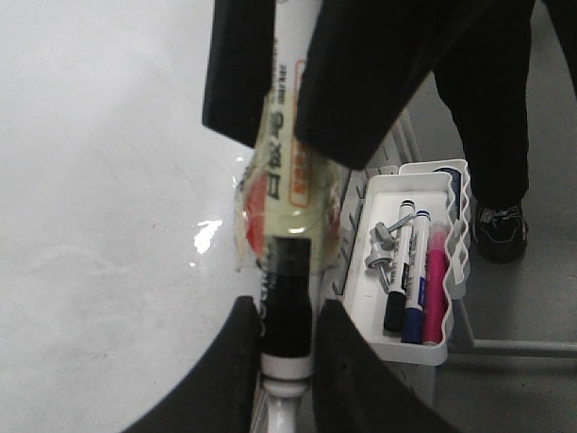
Operator: Locate a marker and estimate the distance from the camera (mm).
Robot: (x=288, y=181), 110 mm
Operator: Is pixel (x=375, y=76) at less than 50 mm from the camera? Answer yes or no.
Robot: no
